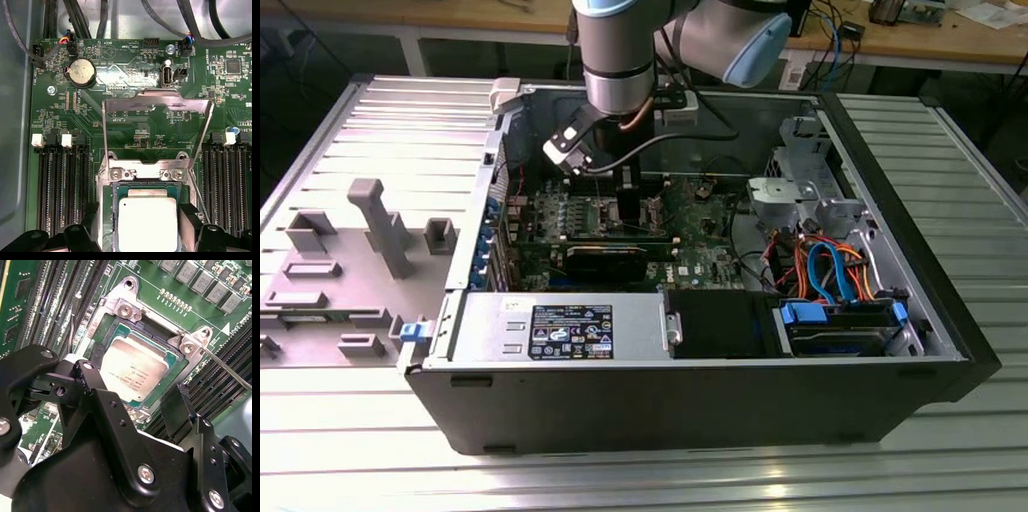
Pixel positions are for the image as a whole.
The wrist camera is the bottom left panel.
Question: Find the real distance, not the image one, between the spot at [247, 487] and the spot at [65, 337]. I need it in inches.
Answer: 5.2 inches

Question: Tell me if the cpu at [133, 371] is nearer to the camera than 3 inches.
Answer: Nope

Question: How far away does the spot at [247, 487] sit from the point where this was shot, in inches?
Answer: Around 3.7 inches.

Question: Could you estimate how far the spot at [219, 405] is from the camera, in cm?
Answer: Somewhere near 16.3 centimetres.

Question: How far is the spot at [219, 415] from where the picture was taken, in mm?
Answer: Close to 168 millimetres.

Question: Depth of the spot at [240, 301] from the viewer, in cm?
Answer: Depth: 12.0 centimetres.

